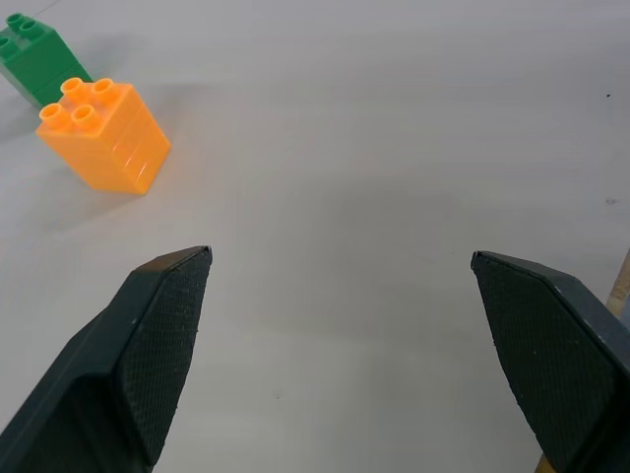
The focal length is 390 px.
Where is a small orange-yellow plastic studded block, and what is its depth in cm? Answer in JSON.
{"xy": [101, 127], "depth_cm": 17.0}
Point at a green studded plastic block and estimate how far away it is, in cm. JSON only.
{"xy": [37, 61], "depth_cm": 22.3}
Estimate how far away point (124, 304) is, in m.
0.066
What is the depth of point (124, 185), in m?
0.195
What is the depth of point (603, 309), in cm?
6.7
